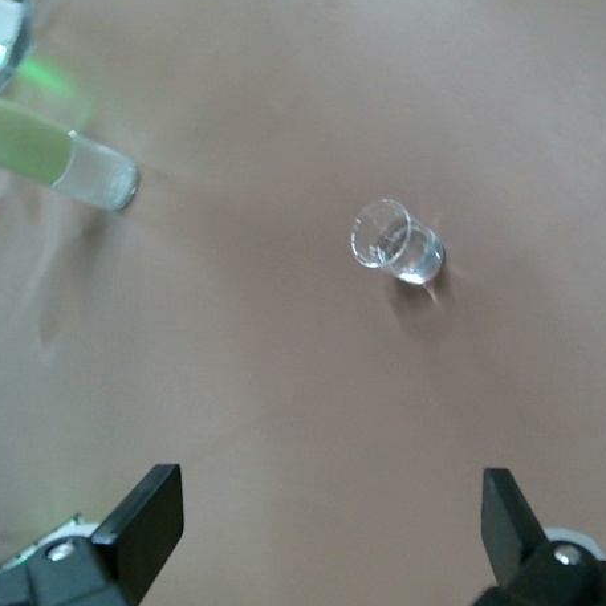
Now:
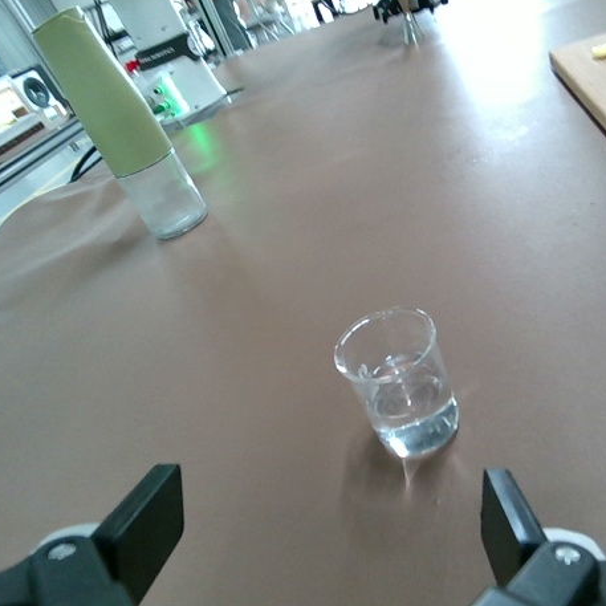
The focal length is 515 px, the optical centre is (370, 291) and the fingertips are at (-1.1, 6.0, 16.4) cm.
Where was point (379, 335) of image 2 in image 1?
[369, 223]
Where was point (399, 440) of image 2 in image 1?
[415, 275]
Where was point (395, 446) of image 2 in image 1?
[414, 279]
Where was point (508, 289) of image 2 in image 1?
[425, 127]
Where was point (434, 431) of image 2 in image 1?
[432, 260]
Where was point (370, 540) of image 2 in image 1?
[431, 337]
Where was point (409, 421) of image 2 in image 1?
[416, 262]
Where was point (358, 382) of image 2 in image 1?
[381, 266]
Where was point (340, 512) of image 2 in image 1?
[404, 332]
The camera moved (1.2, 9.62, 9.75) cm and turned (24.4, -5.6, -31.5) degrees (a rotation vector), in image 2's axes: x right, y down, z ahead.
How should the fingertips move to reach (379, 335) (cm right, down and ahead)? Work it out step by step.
In image 1: (369, 223)
Lens distortion: small
Corrected for the turn = (369, 223) rotated by (-24.4, 5.6, 31.5) degrees = (394, 461)
Shift in y = 461 - 335 = 126 px
Pixels from centre = 461 - 291 = 170 px
Depth = (focal length × move down - pixels from centre × move ahead) / shift = (515 × 9.62 - 170 × 9.75) / 126 = (4954.3 - 1657.5) / 126 = 3296.8 / 126 = 26.2 cm
Right of the camera = (x - centre x) × depth / focal length = (379 - 370) × 26.2 / 515 = 0.5 cm
Down from the camera = (y - centre y) × depth / focal length = (335 - 291) × 26.2 / 515 = 2.2 cm
From the fingertips = (right, down, depth) - fingertips = (0.5, 2.2, 26.2) - (-1.1, 6.0, 16.4) = (1.6, -3.8, 9.8) cm
Would the fingertips close on that exact spot? no
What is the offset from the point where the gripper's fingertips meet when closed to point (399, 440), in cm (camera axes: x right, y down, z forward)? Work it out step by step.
In image 1: (415, 275)
Lens distortion: small
Corrected for the turn = (415, 275) rotated by (-24.4, 5.6, 31.5) degrees = (409, 540)
Shift in y = 540 - 440 = 100 px
Pixels from centre = 540 - 291 = 249 px
Depth = (focal length × move down - pixels from centre × move ahead) / shift = (515 × 9.62 - 249 × 9.75) / 100 = (4954.3 - 2427.75) / 100 = 2526.55 / 100 = 25.3 cm
Right of the camera = (x - centre x) × depth / focal length = (399 - 370) × 25.3 / 515 = 1.4 cm
Down from the camera = (y - centre y) × depth / focal length = (440 - 291) × 25.3 / 515 = 7.3 cm
From the fingertips = (right, down, depth) - fingertips = (1.4, 7.3, 25.3) - (-1.1, 6.0, 16.4) = (2.5, 1.3, 8.9) cm
Would the fingertips close on that exact spot? no
